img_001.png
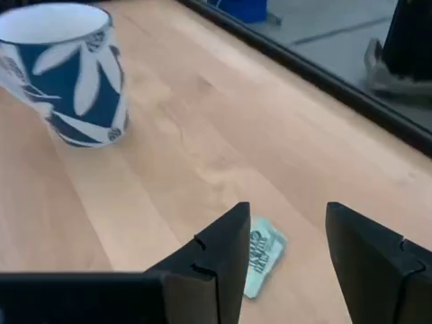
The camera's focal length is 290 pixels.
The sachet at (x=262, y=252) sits 0.209 m from the camera.
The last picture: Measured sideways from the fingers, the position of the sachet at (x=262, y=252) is 0.009 m to the left.
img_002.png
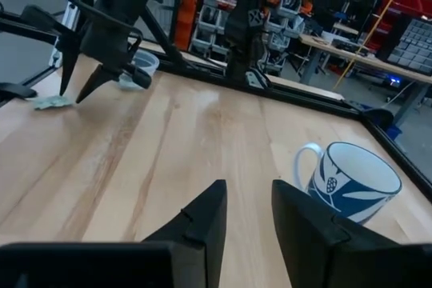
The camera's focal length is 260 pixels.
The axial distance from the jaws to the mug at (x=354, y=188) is 0.129 m.
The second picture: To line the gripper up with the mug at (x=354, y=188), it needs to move 0.120 m to the right.
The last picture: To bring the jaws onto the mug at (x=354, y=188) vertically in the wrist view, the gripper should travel 0.075 m down.
